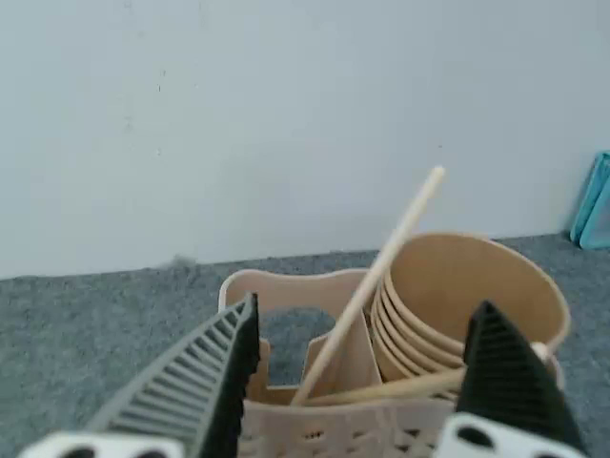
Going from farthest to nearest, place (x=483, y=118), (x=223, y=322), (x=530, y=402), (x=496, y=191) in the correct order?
(x=496, y=191)
(x=483, y=118)
(x=223, y=322)
(x=530, y=402)

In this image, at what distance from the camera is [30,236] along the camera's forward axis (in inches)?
15.04

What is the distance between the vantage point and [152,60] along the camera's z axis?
1.027ft

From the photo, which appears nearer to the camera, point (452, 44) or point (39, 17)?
point (39, 17)

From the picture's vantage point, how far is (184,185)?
389 millimetres

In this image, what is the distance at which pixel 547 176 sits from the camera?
0.471 metres

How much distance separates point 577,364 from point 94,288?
1.448ft

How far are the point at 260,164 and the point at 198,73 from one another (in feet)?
0.319

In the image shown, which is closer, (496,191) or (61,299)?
(61,299)

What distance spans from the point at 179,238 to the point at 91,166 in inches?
4.12

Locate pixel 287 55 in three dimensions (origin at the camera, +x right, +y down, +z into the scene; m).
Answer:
(-0.014, -0.134, 0.335)

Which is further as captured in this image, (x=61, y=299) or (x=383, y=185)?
(x=383, y=185)

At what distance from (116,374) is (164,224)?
140 mm

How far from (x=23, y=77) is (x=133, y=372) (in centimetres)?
22.7

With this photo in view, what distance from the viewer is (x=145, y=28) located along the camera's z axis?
0.298 meters

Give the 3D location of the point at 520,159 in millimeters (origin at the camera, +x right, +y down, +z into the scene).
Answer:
(224, -72, 450)

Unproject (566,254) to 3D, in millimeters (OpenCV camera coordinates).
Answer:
(304, 29, 504)

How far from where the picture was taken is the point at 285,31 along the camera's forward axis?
0.322m

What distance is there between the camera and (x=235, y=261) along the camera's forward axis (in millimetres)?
439

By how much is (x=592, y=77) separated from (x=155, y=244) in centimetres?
44.0

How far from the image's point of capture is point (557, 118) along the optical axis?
0.422 meters

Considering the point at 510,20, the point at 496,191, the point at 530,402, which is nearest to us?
the point at 530,402

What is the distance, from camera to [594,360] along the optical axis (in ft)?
1.302
